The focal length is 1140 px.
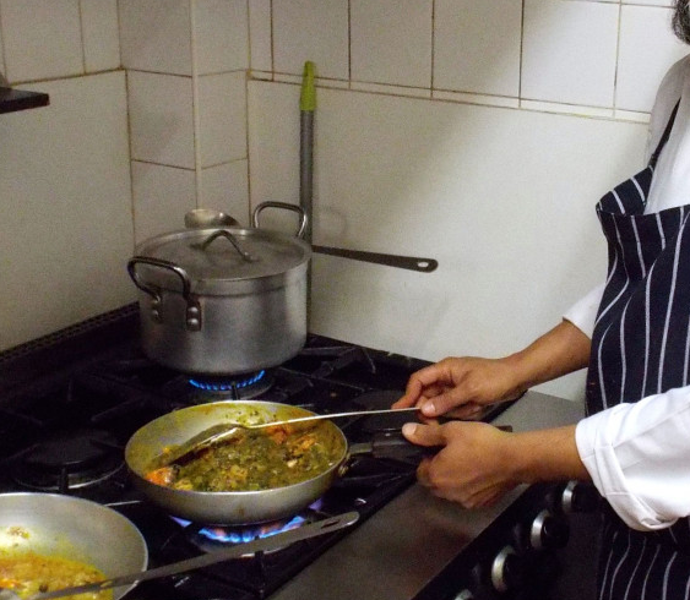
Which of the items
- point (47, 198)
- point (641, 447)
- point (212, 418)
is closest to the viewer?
point (641, 447)

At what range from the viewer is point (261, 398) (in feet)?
4.93

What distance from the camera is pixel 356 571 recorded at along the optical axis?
114 cm

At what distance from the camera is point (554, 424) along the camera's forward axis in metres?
1.47

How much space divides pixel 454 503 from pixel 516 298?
44 centimetres

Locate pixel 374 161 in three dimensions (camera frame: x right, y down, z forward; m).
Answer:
(0.04, -0.21, 1.70)

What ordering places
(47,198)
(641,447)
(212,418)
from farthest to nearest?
1. (47,198)
2. (212,418)
3. (641,447)

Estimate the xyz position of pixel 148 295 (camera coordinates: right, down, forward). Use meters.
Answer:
(-0.25, -0.01, 1.47)

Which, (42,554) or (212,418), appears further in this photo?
(212,418)

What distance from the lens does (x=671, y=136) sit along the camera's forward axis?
125 centimetres

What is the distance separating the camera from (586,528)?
146 cm

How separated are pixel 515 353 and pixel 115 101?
28.0 inches

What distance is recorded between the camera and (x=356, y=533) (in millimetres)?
1205

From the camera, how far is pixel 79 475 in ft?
4.23

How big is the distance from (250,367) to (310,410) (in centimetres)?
13

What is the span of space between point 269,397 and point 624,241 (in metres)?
0.54

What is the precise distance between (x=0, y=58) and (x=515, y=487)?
883 mm

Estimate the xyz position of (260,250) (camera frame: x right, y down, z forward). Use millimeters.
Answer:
(-115, -68, 1558)

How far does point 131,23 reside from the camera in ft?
5.58

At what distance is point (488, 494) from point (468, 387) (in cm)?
18

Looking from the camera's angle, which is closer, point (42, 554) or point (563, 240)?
point (42, 554)

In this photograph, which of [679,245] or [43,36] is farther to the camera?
[43,36]

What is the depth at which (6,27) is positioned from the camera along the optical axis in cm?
154
